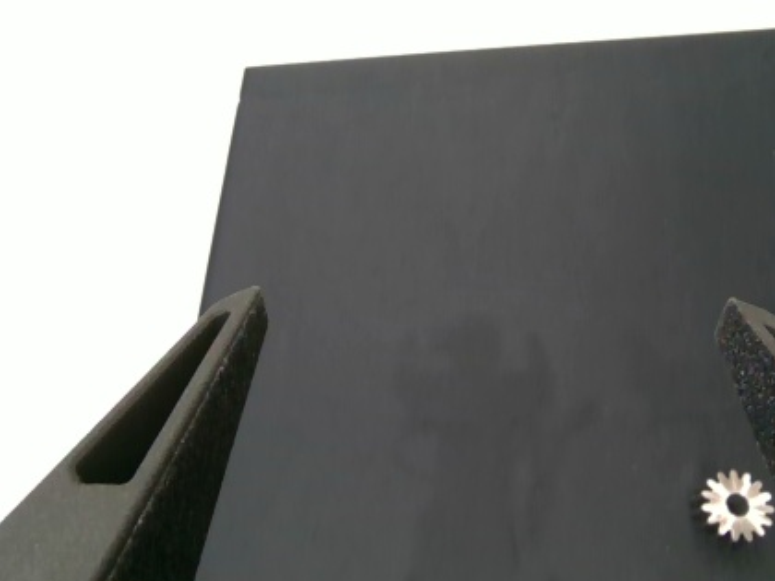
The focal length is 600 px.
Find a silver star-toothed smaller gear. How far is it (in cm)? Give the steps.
Position in the image: (740, 509)
Edges: (702, 506), (772, 506)
Apparent span = 772 - 702 = 70 px
Real span ≈ 5.3 cm
Distance = focal length · real span / apparent span = 600 · 5.3 / 70 = 45.4 cm
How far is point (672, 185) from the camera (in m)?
0.593
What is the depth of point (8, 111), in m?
0.731
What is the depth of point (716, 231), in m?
0.568
